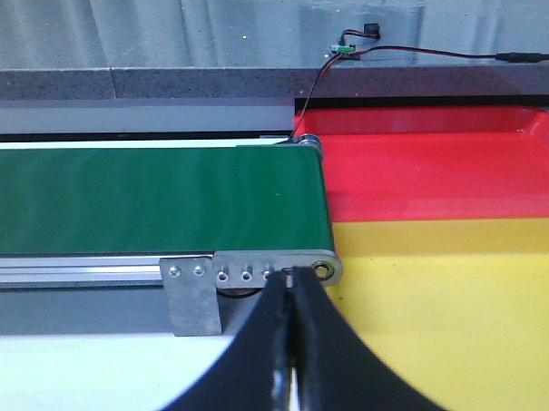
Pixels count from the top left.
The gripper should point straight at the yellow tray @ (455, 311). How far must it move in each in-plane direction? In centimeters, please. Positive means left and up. -11.7, -13.1
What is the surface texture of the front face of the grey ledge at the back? It has a speckled, stone-like texture.
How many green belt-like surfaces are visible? There is one green belt-like surface visible.
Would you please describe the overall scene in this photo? A flat green surface with a metallic edge, resembling a conveyor belt, occupies the left side of the scene, with red and yellow areas to its right. A grey ledge runs across the back, with a small device and a cable on it. A dark, blurred shape rises from the bottom of the view in the foreground.
